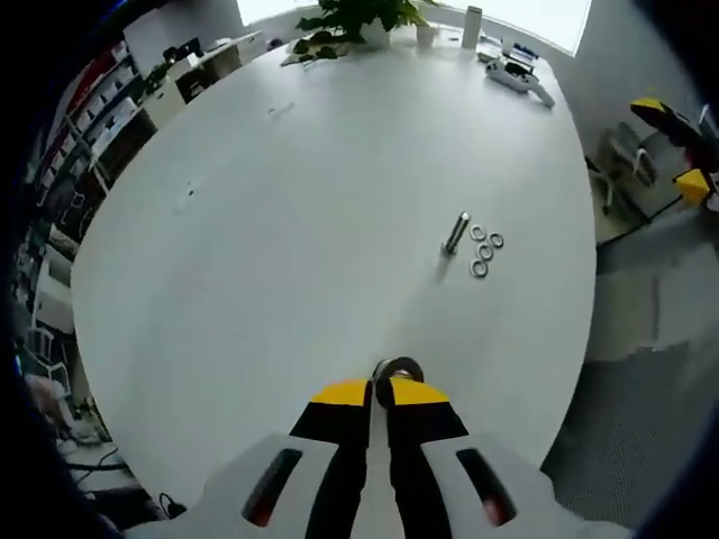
Looking through the camera, the white table at (315, 203) is about 0.260m away.
From the viewpoint of this photo, the thin stud at (456, 231) is 0.197m away.
The real-world distance between the surface at (413, 82) and the metal washer at (397, 368) is approximately 0.534m.
